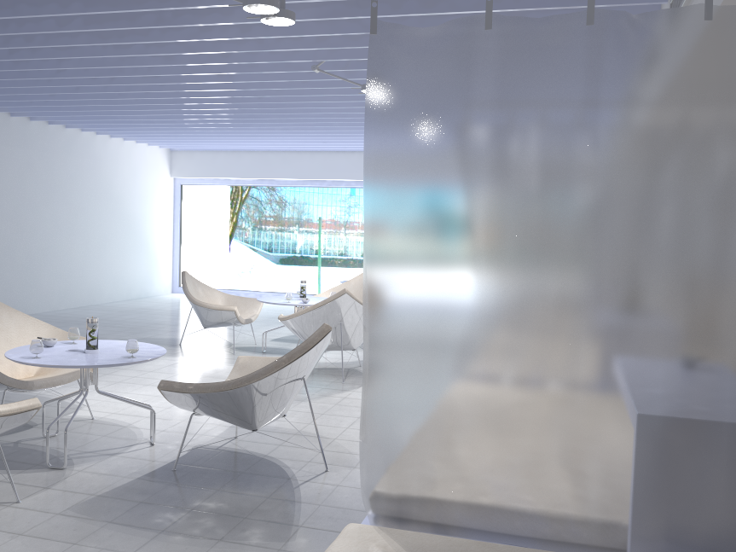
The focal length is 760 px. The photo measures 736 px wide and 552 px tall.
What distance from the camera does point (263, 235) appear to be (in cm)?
1437

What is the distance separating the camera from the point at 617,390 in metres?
2.14

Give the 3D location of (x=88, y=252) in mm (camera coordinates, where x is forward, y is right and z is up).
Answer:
(10709, -4005, 330)

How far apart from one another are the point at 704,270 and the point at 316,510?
2.00m

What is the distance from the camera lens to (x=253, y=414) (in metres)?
3.71

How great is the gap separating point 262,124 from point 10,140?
10.0 feet

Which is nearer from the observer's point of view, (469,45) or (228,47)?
(469,45)

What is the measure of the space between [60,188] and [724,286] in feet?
31.3

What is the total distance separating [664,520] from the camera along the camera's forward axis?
82.2 inches

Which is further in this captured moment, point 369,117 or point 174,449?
point 174,449

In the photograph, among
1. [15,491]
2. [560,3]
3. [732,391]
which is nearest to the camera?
[732,391]

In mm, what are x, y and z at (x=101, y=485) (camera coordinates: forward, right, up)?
(3511, -1248, -984)

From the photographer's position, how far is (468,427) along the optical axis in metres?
2.21

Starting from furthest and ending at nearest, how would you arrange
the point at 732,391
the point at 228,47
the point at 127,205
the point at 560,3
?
the point at 127,205 > the point at 228,47 > the point at 560,3 > the point at 732,391

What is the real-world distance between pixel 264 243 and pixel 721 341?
1268cm

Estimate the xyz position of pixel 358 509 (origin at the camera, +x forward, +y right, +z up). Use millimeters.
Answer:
(3355, -42, -1036)

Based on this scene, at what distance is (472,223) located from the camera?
2.20 meters

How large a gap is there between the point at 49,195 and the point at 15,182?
654 millimetres

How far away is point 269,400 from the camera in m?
3.72

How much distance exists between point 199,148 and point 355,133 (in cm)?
391

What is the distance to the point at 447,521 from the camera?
7.41 feet

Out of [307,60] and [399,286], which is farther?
[307,60]

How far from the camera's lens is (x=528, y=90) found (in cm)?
216
